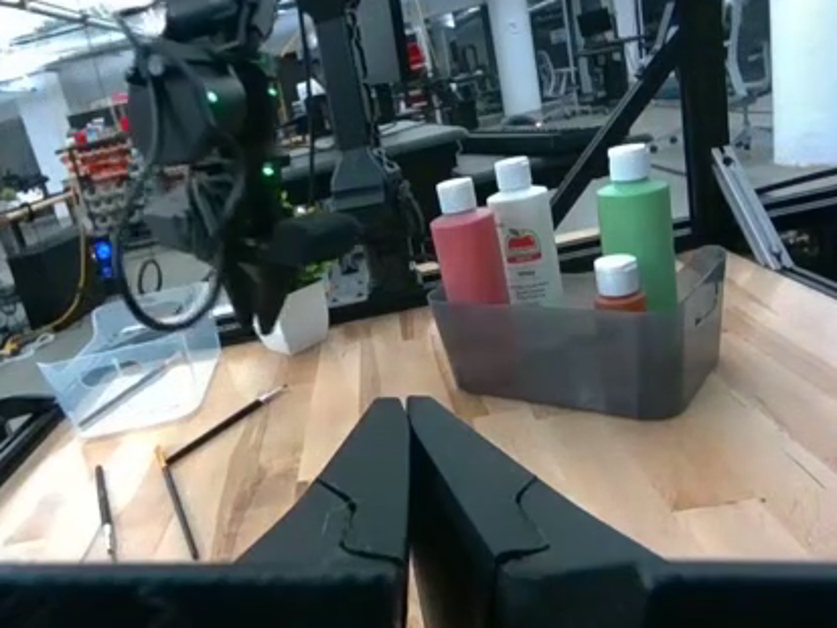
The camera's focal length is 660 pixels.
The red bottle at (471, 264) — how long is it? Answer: About 9.7 centimeters.
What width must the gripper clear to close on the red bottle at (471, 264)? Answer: About 4.8 centimeters.
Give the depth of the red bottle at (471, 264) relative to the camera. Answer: About 50.6 centimeters.
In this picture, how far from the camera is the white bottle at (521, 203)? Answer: About 52.8 centimeters.
